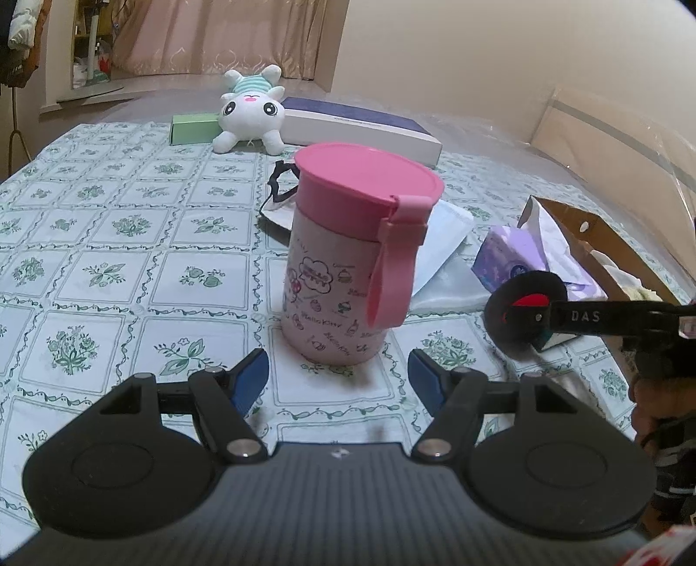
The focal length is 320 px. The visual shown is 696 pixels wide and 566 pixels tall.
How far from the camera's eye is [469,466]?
48 millimetres

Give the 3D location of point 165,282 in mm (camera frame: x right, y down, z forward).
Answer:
(-151, 5, 253)

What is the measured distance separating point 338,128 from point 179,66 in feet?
5.79

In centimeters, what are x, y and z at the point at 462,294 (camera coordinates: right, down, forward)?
(12.2, 1.8, 30.9)

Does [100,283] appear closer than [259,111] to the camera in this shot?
Yes

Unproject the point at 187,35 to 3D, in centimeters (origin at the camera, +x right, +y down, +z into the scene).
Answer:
(-95.7, -150.1, 145.1)

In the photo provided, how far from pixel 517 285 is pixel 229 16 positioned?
7.102ft

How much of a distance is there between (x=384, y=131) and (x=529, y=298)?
458 millimetres

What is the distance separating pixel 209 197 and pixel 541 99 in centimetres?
189.1

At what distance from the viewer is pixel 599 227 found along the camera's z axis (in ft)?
1.60

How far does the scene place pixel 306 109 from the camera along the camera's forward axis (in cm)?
62.6

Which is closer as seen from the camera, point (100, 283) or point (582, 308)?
point (582, 308)

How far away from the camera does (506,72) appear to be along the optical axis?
128.5 cm

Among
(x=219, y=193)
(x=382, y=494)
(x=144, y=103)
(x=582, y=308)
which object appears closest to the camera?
(x=382, y=494)

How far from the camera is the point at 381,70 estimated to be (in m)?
1.23

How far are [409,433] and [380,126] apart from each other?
0.59 m

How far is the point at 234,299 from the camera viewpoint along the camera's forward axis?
0.26m

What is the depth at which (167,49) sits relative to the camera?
1479 millimetres

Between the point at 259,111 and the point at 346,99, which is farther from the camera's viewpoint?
the point at 346,99

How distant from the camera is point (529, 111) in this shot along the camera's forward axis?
143.6cm

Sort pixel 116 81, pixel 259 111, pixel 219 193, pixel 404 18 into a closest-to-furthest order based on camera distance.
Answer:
pixel 219 193
pixel 259 111
pixel 404 18
pixel 116 81

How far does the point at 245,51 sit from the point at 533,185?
1837mm

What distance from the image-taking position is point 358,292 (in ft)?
0.62
